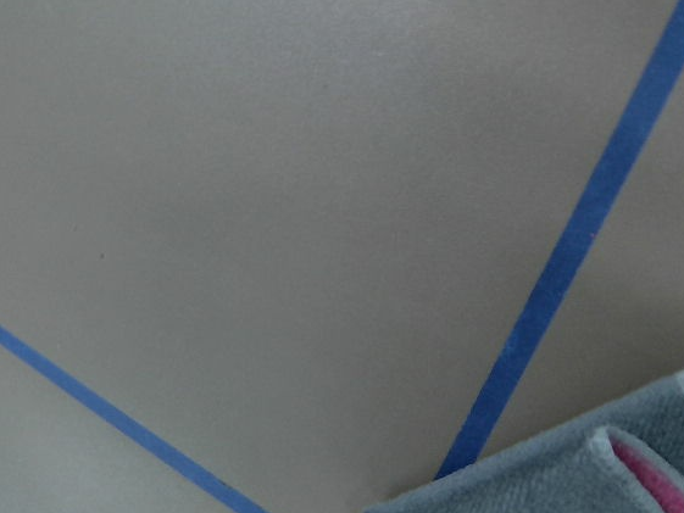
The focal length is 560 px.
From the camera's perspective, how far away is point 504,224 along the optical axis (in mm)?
199

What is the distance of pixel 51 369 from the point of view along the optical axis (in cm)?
28.1

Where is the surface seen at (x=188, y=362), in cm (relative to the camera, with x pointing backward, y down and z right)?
(-25.1, 4.8, -6.9)

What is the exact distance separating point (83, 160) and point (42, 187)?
30 millimetres

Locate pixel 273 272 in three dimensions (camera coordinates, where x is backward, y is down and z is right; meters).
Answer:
(-0.233, 0.007, -0.028)

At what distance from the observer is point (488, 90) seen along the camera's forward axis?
198 mm

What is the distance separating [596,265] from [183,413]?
18.3 cm

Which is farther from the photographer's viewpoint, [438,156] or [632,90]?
[438,156]

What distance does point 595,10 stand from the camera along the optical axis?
0.184 m

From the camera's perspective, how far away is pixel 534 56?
0.192 metres

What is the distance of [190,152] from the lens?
0.802 feet

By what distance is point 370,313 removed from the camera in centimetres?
21.9

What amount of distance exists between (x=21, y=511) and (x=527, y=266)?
285mm

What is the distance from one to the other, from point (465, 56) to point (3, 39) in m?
0.235

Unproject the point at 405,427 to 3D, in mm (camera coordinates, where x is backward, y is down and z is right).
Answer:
(-216, 65, 24)

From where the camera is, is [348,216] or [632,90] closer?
[632,90]

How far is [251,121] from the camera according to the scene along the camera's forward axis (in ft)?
0.763

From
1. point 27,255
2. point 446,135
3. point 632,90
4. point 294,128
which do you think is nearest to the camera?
point 632,90

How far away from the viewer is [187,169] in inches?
9.66

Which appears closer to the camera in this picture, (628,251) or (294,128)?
(628,251)

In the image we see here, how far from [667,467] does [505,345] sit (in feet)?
0.200

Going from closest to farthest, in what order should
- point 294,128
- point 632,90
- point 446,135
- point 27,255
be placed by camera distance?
1. point 632,90
2. point 446,135
3. point 294,128
4. point 27,255

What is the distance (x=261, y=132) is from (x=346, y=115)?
0.125 feet
